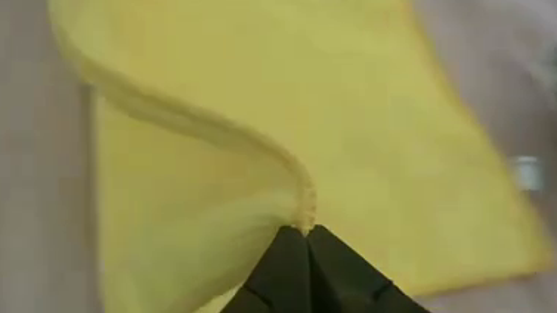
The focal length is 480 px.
Kindly provide the distance between the surface at (74, 293) and the surface at (398, 121). I need it in centimeters. Digits only.
21.5
Compare the depth of the surface at (74, 293) and the surface at (507, 155). Which is farther?
surface at (507, 155)
Which of the surface at (503, 307) or the surface at (245, 5) is the shorter distance from the camera?
surface at (503, 307)
How far from the camera would you say the surface at (491, 24) is in centimeters? Digits only.
37.3
Check whether the distance from the camera to the surface at (398, 121) exceeds 17 cm. Answer yes or no.
yes
